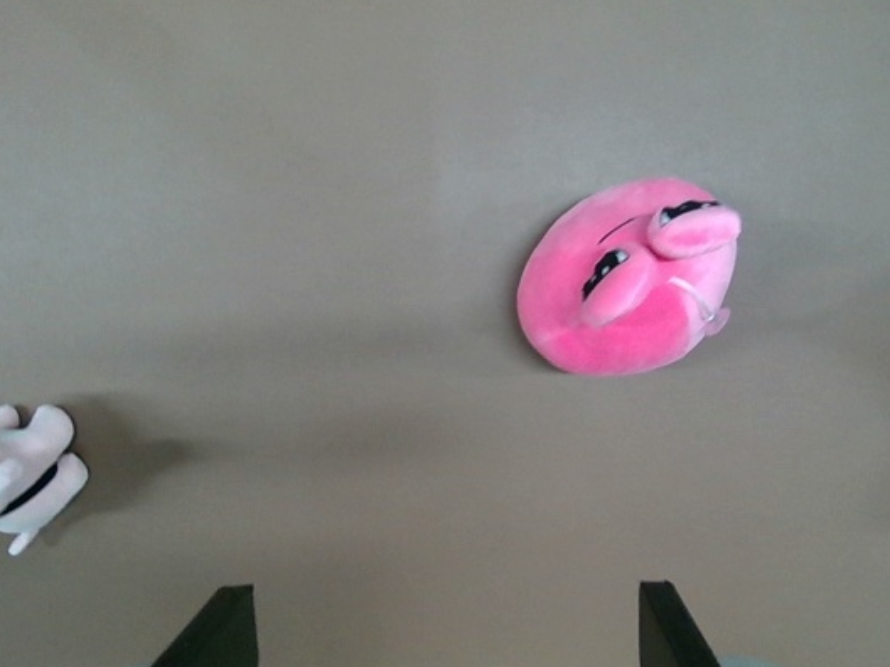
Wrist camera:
**The dog at (7, 475) to the pink toy at (622, 280), how far (centimetres)? Roughly is fine.**
They're about 51cm apart.

**Judging by the image, how wide do you think the pink toy is (centimetres)? Roughly is fine.**
About 17cm across.

**Estimate how far from the lens the dog is. Measure in centimetres. Roughly is fine.**
53cm or so.

